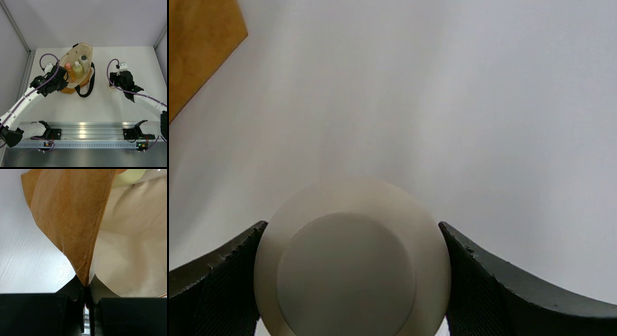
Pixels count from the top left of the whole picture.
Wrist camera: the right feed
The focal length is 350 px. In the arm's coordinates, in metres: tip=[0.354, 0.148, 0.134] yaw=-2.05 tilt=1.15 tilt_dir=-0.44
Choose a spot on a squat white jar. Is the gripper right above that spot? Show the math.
Squat white jar: pixel (350, 287)
Where the gripper would land: (352, 229)
Offset right in the picture ≈ 0.004 m
Offset up in the picture ≈ -0.023 m
Picture right, in the arm's axes = (cos(yaw), sin(yaw)) = (cos(-2.05), sin(-2.05)) = (-0.461, -0.887)
Picture up, in the arm's axes = (-sin(yaw), cos(yaw)) = (0.887, -0.461)
Move = offset right × picture right + offset up × picture up = 0.004 × (-0.461, -0.887) + (-0.023) × (0.887, -0.461) = (-0.022, 0.007) m
New position = tip + move = (0.354, 0.148) + (-0.022, 0.007) = (0.332, 0.155) m
Length of the move = √((-0.022)² + 0.007²) = 0.023 m
Lined up (within 0.02 m)? 0.023 ≥ 0.02, so no
